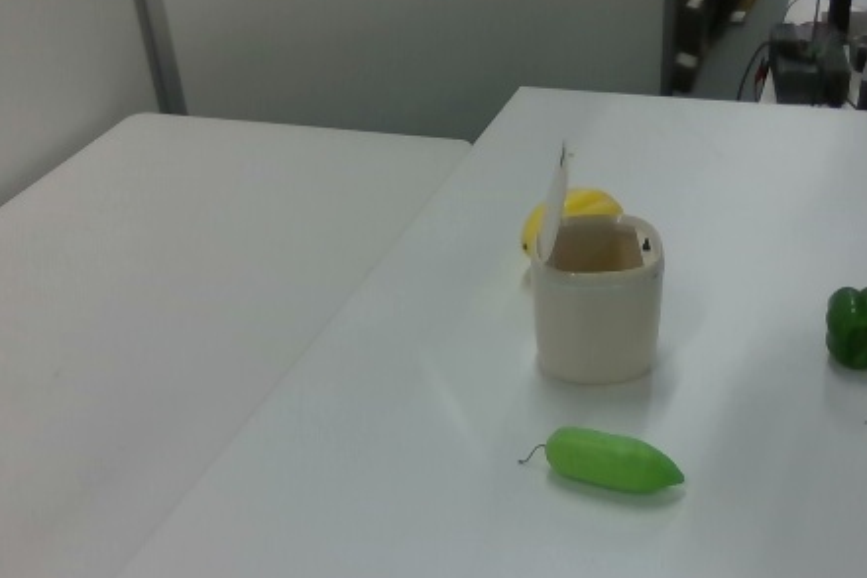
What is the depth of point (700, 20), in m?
1.025
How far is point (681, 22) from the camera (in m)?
1.042
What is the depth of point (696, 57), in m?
1.086
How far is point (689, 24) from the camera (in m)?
1.043
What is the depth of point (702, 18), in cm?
102.2
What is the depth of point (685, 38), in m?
1.068
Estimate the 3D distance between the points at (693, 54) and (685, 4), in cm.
6.9
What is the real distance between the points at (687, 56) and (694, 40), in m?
0.026
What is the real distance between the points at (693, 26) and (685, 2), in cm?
2.6
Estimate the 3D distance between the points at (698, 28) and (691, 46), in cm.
3.1
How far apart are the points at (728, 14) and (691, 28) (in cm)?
5.8
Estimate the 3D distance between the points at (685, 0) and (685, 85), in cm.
9.7
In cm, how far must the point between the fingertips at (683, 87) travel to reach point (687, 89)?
1.0
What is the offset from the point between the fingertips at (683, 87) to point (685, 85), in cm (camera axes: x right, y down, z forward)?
-0.1, 0.2, -1.5
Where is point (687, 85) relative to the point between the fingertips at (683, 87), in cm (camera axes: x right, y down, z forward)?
0.0, 0.3, -1.7
